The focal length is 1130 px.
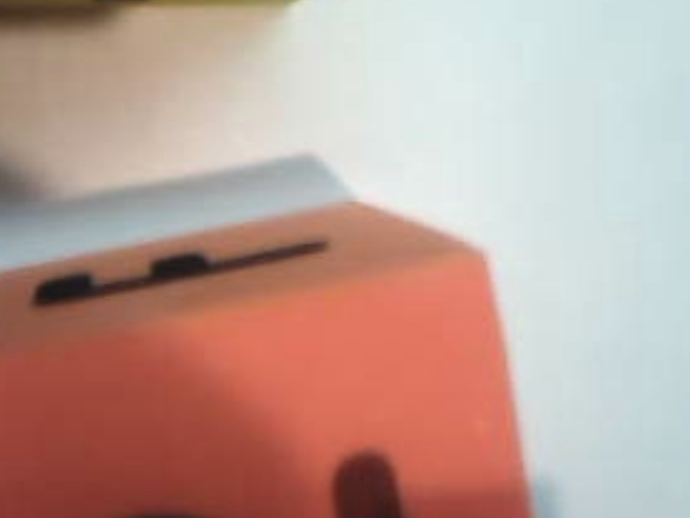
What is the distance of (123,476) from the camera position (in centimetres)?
9.2

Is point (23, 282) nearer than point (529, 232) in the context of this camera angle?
Yes

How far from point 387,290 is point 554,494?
79 mm

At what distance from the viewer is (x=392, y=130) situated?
0.15 meters

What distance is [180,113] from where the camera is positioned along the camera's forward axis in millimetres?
144

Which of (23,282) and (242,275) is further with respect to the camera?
(23,282)

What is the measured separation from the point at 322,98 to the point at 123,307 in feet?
0.19

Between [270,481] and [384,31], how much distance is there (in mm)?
73

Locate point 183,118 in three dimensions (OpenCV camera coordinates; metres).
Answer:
(-0.021, -0.018, 0.144)

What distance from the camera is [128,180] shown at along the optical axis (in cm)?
14.3

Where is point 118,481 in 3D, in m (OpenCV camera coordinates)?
(-0.018, 0.018, 0.092)

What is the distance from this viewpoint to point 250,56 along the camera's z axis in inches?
5.70

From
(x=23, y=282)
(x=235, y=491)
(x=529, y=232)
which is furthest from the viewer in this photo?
(x=529, y=232)

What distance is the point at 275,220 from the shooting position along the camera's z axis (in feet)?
0.47

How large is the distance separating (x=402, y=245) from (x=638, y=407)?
0.233 feet

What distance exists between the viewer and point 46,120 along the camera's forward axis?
0.459 ft

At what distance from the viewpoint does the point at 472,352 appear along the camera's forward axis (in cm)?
9.6

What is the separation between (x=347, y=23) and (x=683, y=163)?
2.05 inches

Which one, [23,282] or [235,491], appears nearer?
[235,491]

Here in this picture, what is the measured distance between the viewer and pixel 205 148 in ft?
0.47

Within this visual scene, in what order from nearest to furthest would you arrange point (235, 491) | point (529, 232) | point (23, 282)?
point (235, 491), point (23, 282), point (529, 232)

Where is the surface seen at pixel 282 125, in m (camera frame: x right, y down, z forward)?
(-0.008, -0.017, 0.147)
